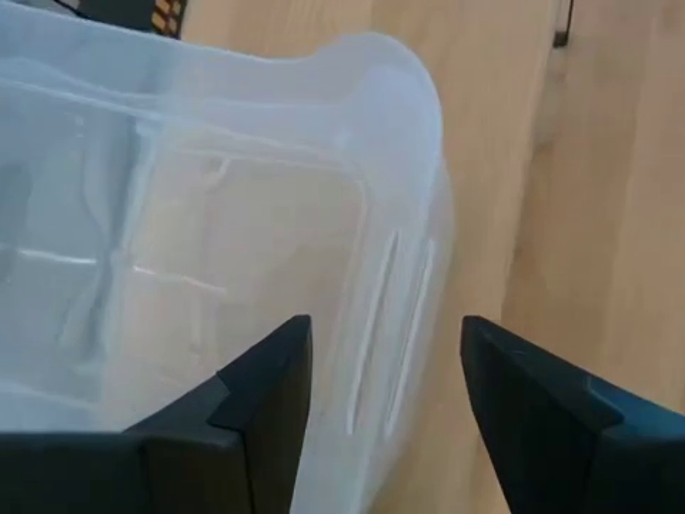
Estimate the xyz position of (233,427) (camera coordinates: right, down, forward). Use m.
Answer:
(-0.014, 0.022, 0.060)

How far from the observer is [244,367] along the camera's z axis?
7.9cm

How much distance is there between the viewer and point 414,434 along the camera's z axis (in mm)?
183

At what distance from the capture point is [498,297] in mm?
180

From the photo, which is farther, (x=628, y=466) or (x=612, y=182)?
(x=612, y=182)

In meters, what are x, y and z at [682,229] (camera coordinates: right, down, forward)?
(0.213, -0.017, 0.285)

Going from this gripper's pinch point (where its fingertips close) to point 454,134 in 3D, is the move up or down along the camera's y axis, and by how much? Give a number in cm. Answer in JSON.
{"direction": "up", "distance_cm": 7.2}

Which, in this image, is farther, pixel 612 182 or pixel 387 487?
pixel 612 182

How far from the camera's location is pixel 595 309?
0.297 meters

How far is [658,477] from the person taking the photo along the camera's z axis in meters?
0.047

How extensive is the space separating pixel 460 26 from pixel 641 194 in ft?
0.597

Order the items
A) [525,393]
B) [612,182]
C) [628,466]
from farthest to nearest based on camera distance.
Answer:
[612,182] → [525,393] → [628,466]

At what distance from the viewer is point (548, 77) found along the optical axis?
0.329 m

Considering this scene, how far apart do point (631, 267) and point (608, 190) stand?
0.053 metres

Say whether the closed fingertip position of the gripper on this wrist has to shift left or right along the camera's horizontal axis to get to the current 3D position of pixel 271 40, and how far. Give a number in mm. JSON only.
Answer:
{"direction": "left", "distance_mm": 47}

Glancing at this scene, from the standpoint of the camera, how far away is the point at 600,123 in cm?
31.2

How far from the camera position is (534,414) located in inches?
2.86

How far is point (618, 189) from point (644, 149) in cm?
3.0

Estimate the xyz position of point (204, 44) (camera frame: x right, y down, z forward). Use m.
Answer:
(-0.076, -0.117, 0.254)

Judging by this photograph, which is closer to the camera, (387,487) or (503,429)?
(503,429)

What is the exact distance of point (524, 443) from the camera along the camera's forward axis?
76 mm

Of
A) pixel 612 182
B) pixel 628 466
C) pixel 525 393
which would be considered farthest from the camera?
pixel 612 182

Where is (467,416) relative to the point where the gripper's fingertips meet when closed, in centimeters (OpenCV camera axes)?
(3.7, 4.1, 6.6)

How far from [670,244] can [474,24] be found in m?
0.196

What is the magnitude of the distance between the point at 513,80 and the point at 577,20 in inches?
7.62

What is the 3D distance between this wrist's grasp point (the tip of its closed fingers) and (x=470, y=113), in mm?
125

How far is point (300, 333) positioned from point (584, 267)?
26.6 cm
